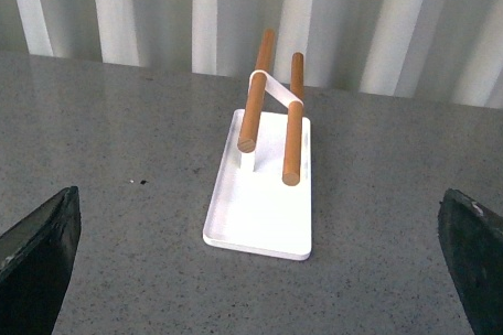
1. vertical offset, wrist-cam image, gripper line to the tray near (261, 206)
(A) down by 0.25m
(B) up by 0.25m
A
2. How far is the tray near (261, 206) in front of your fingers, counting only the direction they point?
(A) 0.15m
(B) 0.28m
B
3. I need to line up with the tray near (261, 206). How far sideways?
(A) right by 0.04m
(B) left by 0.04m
A
